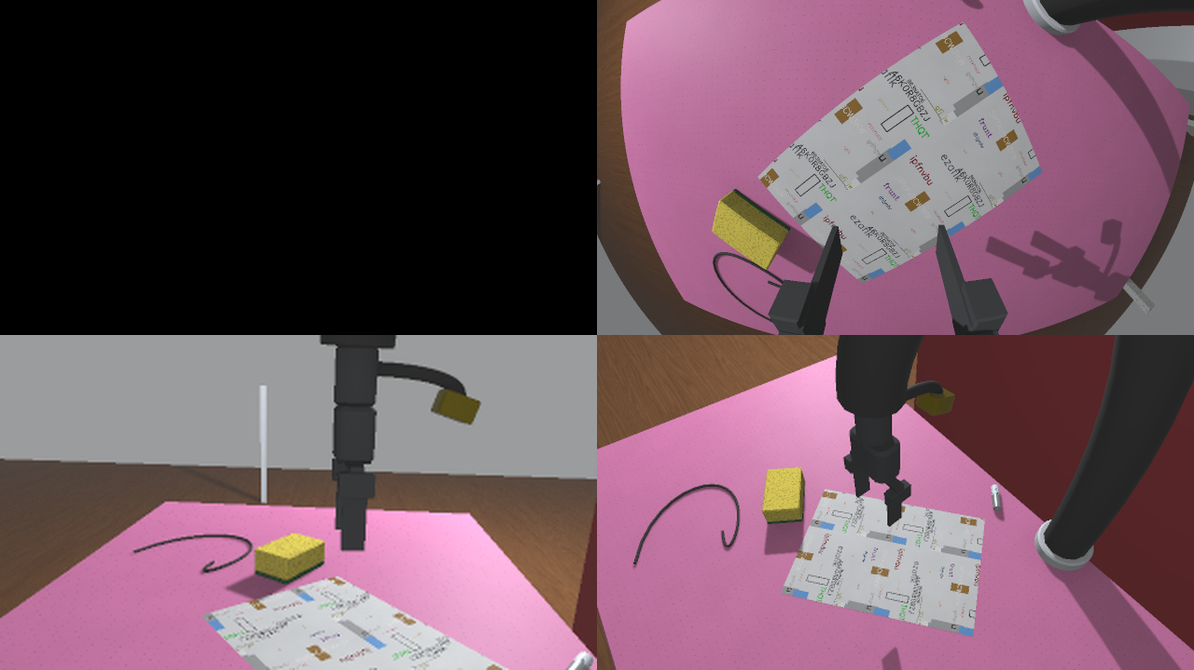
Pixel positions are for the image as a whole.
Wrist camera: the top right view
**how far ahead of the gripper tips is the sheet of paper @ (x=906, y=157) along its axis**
About 114 millimeters, forward only.

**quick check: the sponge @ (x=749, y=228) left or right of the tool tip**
The answer is left.

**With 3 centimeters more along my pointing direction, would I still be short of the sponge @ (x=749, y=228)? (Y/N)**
Y

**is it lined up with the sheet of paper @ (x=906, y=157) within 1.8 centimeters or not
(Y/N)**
N

